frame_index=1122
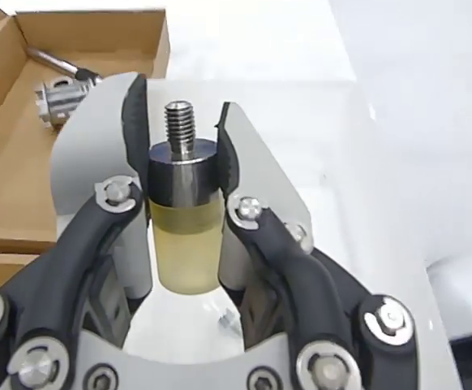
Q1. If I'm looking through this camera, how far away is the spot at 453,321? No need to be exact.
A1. 25in.

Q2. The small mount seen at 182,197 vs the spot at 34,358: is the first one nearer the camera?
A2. No.

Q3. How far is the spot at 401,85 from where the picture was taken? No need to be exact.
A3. 54in.

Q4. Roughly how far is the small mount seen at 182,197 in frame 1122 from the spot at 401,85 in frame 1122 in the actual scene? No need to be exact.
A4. 57in.

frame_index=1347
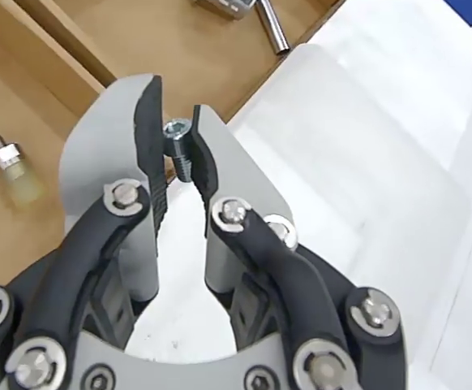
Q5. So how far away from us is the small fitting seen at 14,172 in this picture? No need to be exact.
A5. 10in.

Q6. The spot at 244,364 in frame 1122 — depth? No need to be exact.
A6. 3in.

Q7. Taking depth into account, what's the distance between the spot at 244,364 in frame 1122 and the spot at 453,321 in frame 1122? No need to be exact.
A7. 26in.

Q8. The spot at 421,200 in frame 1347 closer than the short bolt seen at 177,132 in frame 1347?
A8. No.

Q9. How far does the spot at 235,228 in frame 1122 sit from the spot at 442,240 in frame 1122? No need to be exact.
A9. 44in.

